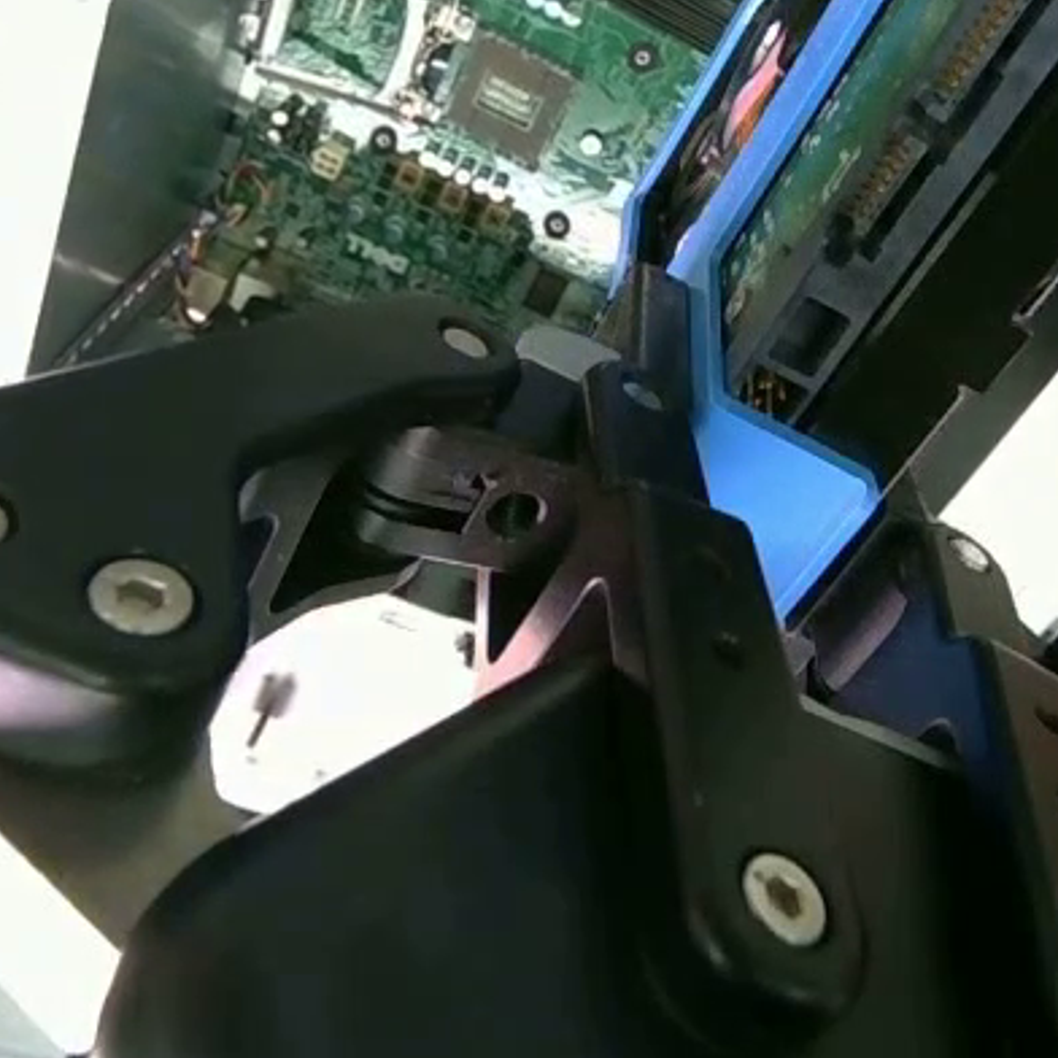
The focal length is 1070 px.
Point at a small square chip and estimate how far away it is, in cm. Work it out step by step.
Pixel: (508, 103)
Edge pixels: (462, 76), (556, 123)
Apparent span = √((556 - 462)² + (123 - 76)²) = 105 px
Real span ≈ 3.9 cm
Distance = focal length · real span / apparent span = 1070 · 3.9 / 105 = 39.7 cm
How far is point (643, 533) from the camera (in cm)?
9.0
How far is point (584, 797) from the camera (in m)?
0.073
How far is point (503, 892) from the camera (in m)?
0.064
